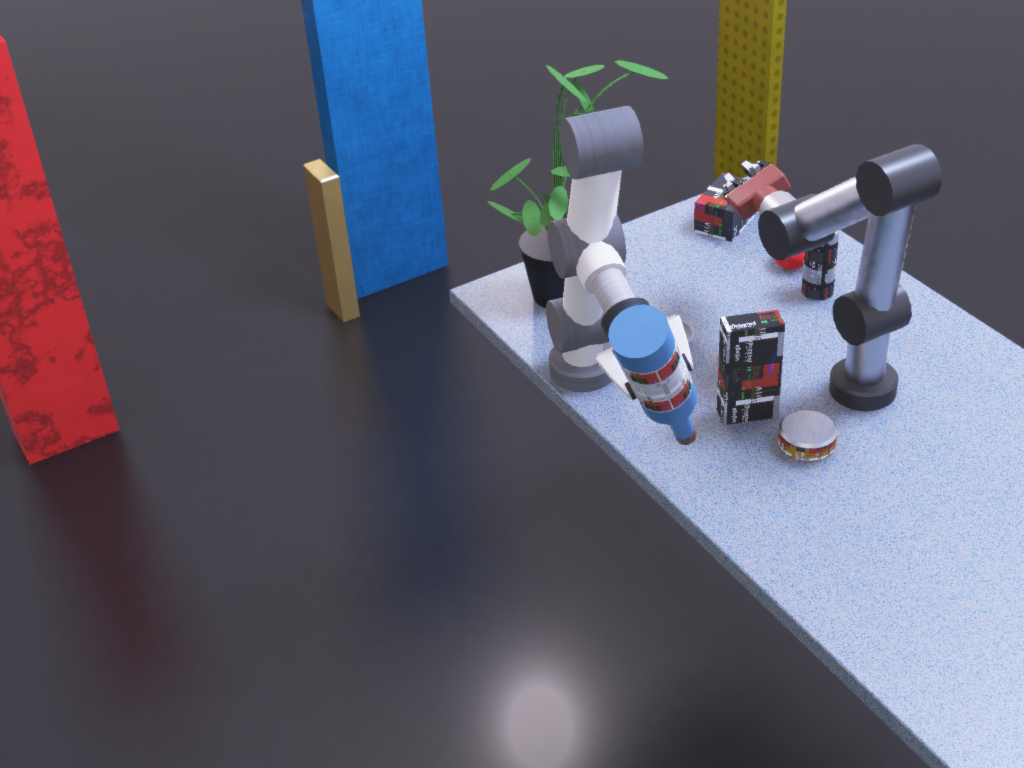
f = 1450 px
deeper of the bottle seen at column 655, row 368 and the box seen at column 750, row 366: box
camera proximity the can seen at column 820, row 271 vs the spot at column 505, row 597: can seen at column 820, row 271
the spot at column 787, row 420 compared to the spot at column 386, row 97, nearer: spot at column 787, row 420
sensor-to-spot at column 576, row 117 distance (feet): 6.3
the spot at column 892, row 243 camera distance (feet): 6.6
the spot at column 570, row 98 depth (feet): 15.3
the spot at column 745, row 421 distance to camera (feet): 7.2
